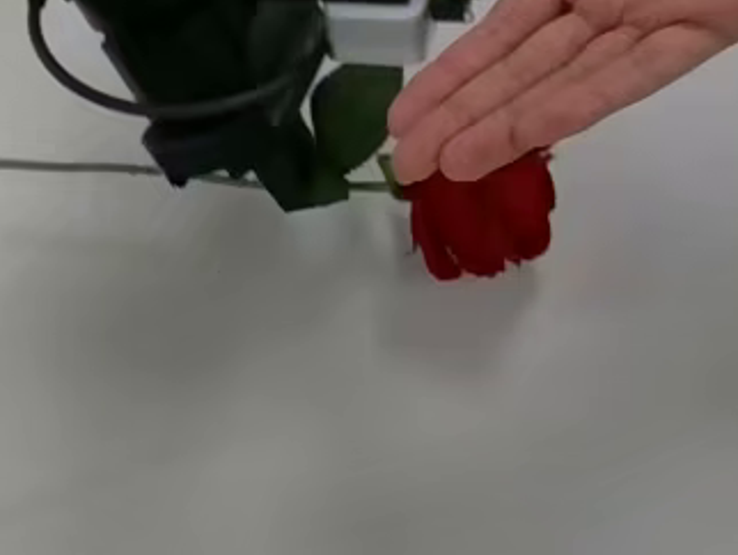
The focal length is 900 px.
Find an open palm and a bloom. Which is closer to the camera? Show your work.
Open palm: pixel (626, 1), depth ≈ 30.8 cm
Bloom: pixel (482, 216), depth ≈ 42.5 cm
Comparison: 30.8 < 42.5
Closer: open palm
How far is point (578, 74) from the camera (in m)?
0.321
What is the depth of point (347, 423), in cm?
43.1
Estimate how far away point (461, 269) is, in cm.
45.1
